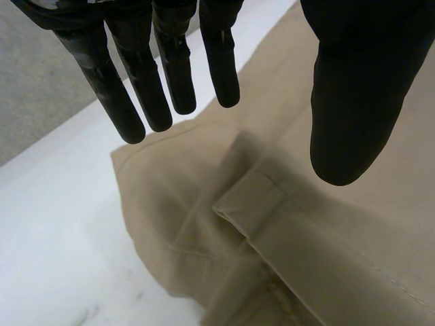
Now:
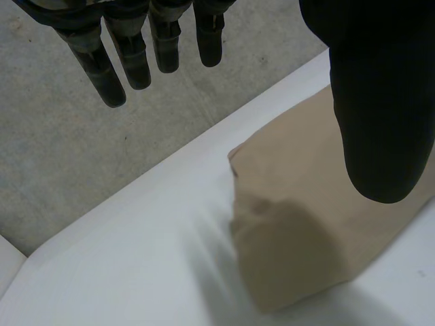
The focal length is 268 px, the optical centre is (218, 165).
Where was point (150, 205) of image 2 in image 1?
[90, 139]
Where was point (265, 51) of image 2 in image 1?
out of view
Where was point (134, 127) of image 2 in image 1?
[61, 61]
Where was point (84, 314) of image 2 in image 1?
[38, 233]
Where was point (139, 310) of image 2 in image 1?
[94, 218]
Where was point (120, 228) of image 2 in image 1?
[60, 162]
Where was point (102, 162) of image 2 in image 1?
[28, 100]
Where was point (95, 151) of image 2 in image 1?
[17, 88]
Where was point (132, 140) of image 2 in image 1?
[61, 76]
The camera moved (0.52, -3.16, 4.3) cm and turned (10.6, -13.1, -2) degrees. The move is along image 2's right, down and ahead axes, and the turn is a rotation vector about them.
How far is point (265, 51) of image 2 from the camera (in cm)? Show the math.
In image 1: out of view, so can't triangulate
Estimated depth ≈ 72.8 cm
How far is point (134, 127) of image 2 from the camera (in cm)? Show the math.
In image 1: (61, 61)
Lens distortion: small
With the camera's turn undone = (61, 61) rotated by (-10.6, 13.1, 2) degrees = (143, 118)
Parallax in x = 143 - 134 = 9 px, too small to triangulate
Estimated depth ≈ 66.3 cm
